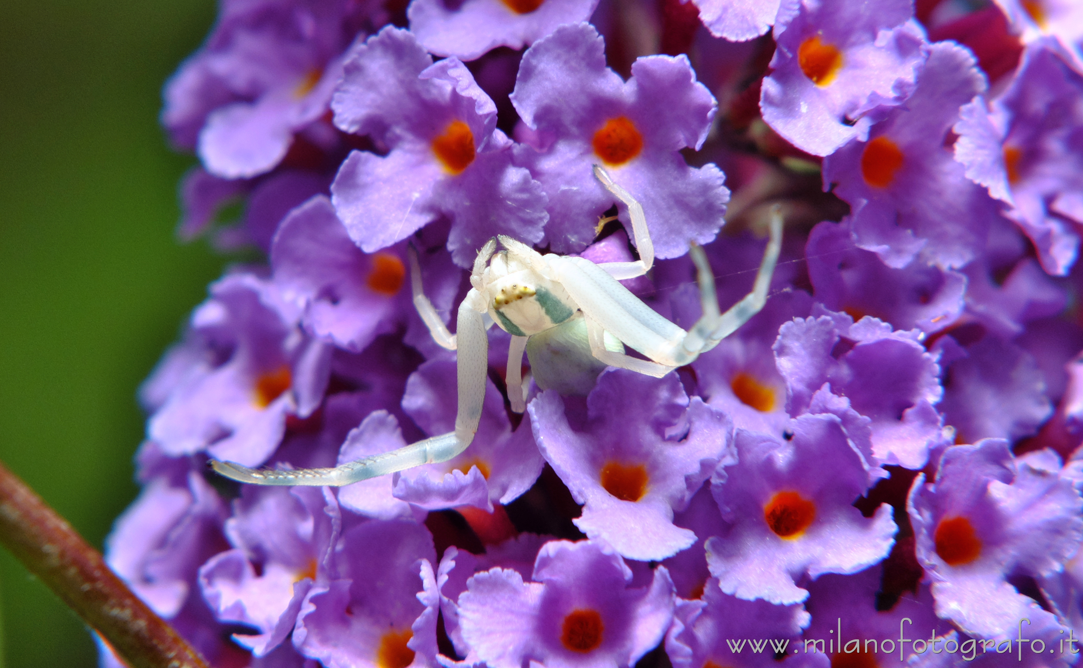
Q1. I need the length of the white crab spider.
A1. 24 millimeters

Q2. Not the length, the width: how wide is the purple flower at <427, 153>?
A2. 11 millimeters

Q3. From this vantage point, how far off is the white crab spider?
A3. 47 millimeters

